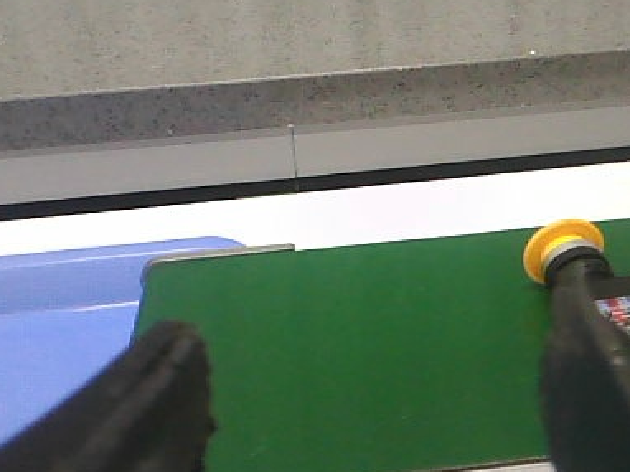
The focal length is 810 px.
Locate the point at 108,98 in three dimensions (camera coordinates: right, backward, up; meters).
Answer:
(-0.140, -0.560, 0.094)

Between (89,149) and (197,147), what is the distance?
0.074 meters

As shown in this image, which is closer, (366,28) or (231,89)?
(231,89)

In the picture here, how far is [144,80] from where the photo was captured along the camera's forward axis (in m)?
0.570

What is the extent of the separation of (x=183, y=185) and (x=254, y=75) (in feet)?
0.342

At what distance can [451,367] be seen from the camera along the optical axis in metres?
0.350

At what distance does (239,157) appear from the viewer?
59.5 centimetres

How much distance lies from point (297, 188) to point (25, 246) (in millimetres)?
193

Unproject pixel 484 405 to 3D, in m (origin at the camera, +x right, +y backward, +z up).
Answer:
(0.069, -0.331, -0.069)

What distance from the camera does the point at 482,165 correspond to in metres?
0.601

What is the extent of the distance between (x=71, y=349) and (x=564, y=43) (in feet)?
1.251

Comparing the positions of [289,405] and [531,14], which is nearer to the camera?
[289,405]

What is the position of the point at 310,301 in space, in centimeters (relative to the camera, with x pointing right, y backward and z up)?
(-0.2, -39.7, -3.2)

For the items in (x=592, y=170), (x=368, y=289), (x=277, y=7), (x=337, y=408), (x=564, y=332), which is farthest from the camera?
(x=277, y=7)

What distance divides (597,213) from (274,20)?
0.296m

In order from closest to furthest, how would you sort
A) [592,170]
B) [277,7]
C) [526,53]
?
[526,53]
[592,170]
[277,7]

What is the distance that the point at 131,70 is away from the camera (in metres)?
0.586

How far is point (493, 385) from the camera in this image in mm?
339

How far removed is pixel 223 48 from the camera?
60.6 centimetres

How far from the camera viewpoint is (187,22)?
0.661 meters

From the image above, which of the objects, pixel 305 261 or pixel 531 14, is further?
pixel 531 14

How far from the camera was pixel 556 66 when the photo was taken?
21.50 inches
